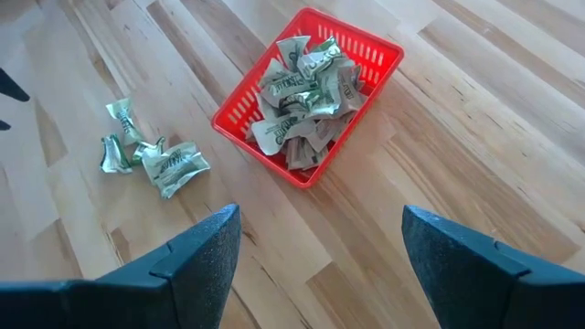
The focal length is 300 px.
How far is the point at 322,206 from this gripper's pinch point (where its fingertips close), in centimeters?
18.3

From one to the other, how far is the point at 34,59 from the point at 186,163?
32.0 centimetres

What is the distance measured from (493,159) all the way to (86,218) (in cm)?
43.0

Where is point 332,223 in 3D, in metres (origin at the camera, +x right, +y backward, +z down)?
(0.032, -0.284, 0.055)

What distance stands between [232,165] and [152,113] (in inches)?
5.14

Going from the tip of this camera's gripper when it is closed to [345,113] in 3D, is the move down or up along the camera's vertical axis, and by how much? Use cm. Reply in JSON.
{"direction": "up", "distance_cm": 7.0}

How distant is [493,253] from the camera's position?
0.226 feet

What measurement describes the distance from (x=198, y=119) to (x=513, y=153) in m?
0.327

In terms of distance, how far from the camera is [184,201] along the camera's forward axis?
0.318 meters

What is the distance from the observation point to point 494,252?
0.227 feet

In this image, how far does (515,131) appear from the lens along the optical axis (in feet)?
0.918

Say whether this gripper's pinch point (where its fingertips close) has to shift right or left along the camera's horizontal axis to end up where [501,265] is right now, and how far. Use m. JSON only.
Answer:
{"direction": "right", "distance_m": 0.033}

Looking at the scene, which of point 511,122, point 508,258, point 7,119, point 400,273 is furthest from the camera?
point 7,119

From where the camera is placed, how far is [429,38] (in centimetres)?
32.5

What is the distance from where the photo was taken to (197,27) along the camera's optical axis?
39.1 centimetres

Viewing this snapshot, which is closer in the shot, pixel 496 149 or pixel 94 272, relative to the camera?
pixel 496 149

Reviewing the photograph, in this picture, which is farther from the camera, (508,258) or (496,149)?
(496,149)

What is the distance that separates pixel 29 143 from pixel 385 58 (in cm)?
44.5

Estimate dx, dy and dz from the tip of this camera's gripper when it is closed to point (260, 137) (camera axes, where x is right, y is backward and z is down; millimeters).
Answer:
(-46, -169, -44)

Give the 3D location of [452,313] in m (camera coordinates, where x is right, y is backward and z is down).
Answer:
(0.041, -0.079, 0.039)

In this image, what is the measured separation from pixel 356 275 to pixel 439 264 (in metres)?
0.196

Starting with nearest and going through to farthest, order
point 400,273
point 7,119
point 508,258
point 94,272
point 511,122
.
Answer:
point 508,258, point 400,273, point 511,122, point 94,272, point 7,119

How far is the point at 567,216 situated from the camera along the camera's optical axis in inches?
9.89

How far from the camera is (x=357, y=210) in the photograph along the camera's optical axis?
284 millimetres

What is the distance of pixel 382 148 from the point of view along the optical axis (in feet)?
0.976

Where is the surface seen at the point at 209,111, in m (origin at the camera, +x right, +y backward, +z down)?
(-0.104, -0.348, -0.063)

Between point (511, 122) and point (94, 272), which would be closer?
point (511, 122)
